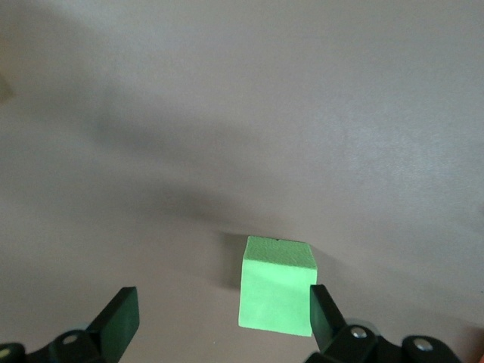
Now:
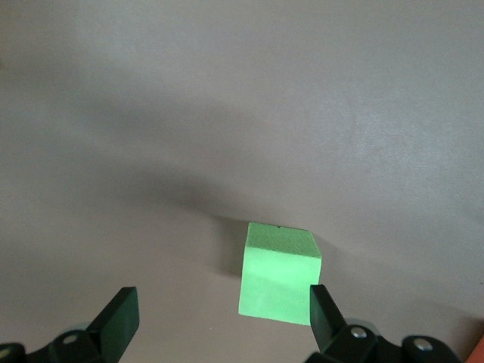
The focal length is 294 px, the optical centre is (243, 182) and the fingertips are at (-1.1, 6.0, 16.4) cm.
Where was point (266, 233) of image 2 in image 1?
[264, 246]
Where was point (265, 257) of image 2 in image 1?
[263, 269]
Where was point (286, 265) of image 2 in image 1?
[283, 276]
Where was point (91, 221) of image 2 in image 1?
[97, 237]
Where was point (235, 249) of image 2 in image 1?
[234, 263]
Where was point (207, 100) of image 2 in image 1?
[205, 120]
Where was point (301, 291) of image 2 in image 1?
[299, 301]
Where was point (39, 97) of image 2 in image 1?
[48, 121]
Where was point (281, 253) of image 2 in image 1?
[278, 265]
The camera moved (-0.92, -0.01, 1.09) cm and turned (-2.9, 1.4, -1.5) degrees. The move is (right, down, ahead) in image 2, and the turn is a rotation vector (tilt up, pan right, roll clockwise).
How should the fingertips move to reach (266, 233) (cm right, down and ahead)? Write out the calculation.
In image 1: (264, 246)
Lens distortion: small
With the camera's turn undone = (264, 246) rotated by (2.9, -1.4, 1.5) degrees = (255, 231)
Disparity in x = 255 - 266 = -11 px
Pixels from centre = 255 - 243 = 12 px
Depth = (focal length * move right - pixels from centre * move ahead) / disparity = (294 * (-0.92) - 12 * 1.09) / (-11) = (-270.48 - 13.08) / (-11) = -283.56 / (-11) = 25.8 cm
Right of the camera = (x - centre x) * depth / focal length = (266 - 243) * 25.8 / 294 = 2.0 cm
Down from the camera = (y - centre y) * depth / focal length = (233 - 182) * 25.8 / 294 = 4.5 cm
Offset = (right, down, depth) - fingertips = (2.0, 4.5, 25.8) - (-1.1, 6.0, 16.4) = (3.1, -1.5, 9.4) cm
If I closed now, would that point be between the fingertips? no
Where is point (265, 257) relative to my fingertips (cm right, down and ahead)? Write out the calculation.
In image 1: (263, 269)
Lens distortion: small, but the parallax is too slight for a reliable depth
Estimated depth ≈ 22.6 cm
Right of the camera = (x - centre x) * depth / focal length = (265 - 243) * 22.6 / 294 = 1.7 cm
Down from the camera = (y - centre y) * depth / focal length = (257 - 182) * 22.6 / 294 = 5.8 cm
Offset = (right, down, depth) - fingertips = (1.7, 5.8, 22.6) - (-1.1, 6.0, 16.4) = (2.8, -0.2, 6.2) cm
If I closed now, would that point be between the fingertips? no
